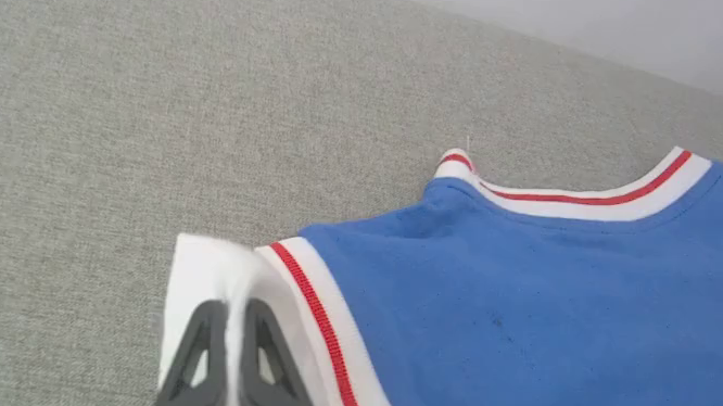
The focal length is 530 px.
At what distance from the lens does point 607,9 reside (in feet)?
1.741

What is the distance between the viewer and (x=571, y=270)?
0.234 meters

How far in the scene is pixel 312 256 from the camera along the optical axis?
18.4 cm

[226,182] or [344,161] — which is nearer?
[226,182]

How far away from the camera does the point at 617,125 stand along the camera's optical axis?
34.7 cm

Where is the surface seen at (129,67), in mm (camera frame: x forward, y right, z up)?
(226, -101, 60)

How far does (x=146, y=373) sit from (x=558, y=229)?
17.9 cm

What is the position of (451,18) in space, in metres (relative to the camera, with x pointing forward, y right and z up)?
(0.377, 0.056, 0.119)

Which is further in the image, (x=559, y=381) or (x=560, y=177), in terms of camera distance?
(x=560, y=177)

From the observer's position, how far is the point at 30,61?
0.208 metres

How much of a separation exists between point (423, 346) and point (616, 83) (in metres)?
0.283

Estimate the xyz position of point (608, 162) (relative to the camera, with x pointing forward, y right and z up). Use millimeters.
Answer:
(314, 127, 20)

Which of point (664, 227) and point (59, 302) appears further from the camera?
point (664, 227)

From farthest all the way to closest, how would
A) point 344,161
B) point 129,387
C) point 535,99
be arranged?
1. point 535,99
2. point 344,161
3. point 129,387

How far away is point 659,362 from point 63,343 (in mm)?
215

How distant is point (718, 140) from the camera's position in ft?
1.267

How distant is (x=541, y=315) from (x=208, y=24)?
201 millimetres

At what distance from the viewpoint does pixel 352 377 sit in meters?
0.164

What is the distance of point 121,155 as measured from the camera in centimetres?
19.4

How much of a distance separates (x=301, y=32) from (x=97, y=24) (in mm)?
105

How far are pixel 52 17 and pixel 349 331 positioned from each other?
0.195 meters

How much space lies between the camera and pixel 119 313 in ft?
0.522

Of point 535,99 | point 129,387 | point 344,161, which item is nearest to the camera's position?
point 129,387
